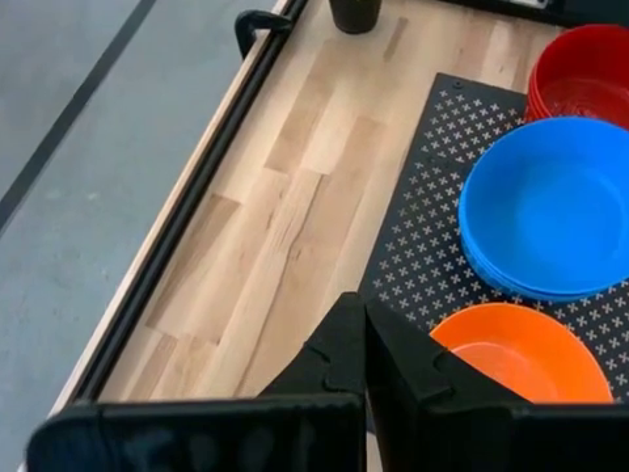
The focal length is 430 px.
- nearer the camera, the spot at pixel (151, 30) or the spot at pixel (552, 311): The spot at pixel (552, 311)
- straight-line distance the spot at pixel (157, 108) to the spot at pixel (47, 151): 43.8cm
- depth margin the spot at pixel (47, 151) over the spot at pixel (592, 352): 132.2cm
- lens-to-spot at pixel (164, 382) distance: 45.1cm
